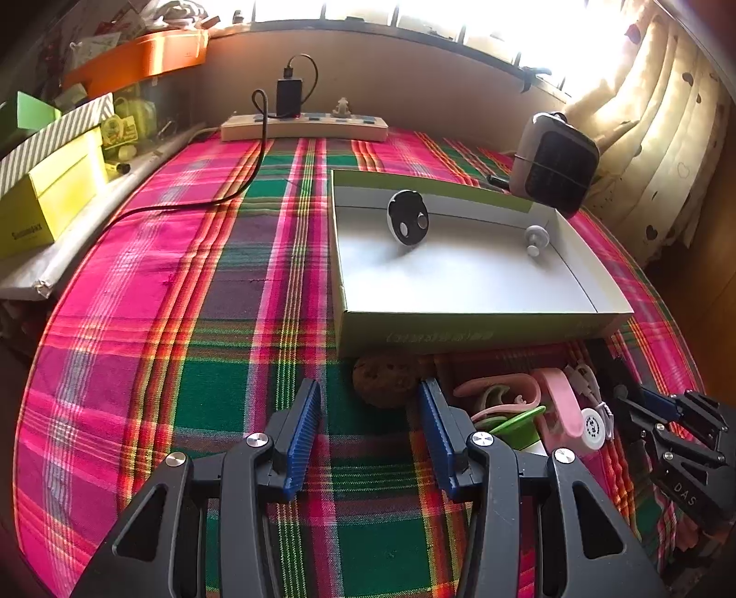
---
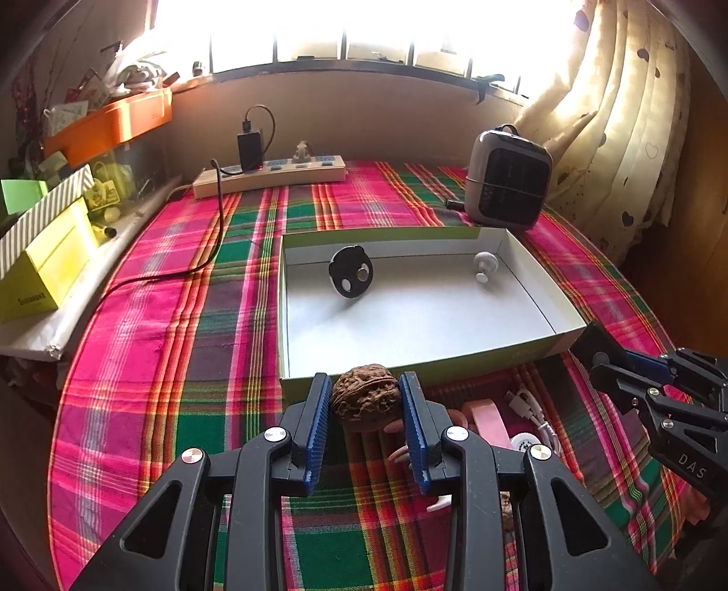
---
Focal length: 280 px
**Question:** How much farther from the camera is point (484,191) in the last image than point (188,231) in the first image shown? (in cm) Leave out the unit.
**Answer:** 12.9

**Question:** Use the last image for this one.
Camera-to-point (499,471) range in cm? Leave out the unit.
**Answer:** 6.3

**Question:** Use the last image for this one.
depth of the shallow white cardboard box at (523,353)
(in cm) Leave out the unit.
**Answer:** 17.5

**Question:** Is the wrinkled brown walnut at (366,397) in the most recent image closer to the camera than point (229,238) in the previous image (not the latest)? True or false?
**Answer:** true

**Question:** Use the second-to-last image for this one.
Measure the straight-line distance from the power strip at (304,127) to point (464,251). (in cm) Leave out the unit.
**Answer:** 31.0

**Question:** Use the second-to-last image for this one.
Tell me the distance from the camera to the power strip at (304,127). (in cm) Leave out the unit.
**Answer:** 34.6

